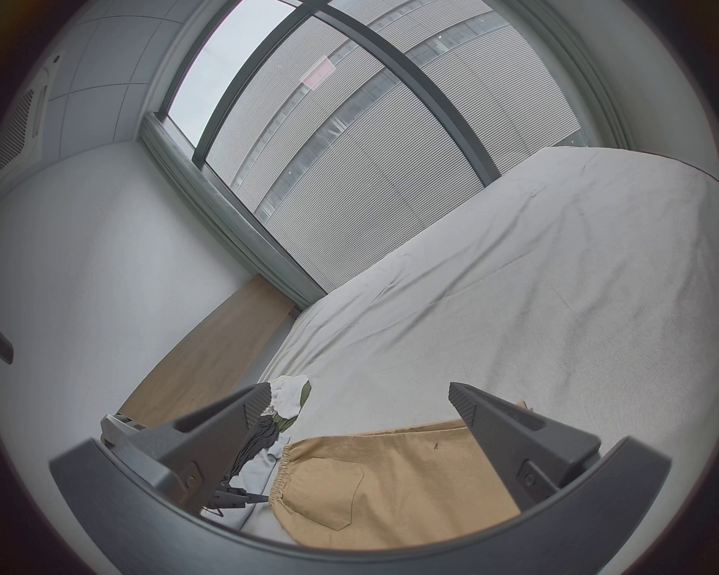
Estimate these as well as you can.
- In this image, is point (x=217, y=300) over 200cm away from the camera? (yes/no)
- No
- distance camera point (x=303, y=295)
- 145.5cm
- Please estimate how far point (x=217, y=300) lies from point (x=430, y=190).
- 154.0cm
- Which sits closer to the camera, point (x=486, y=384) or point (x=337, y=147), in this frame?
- Point (x=486, y=384)
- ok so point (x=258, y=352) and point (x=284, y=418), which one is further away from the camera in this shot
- Point (x=258, y=352)
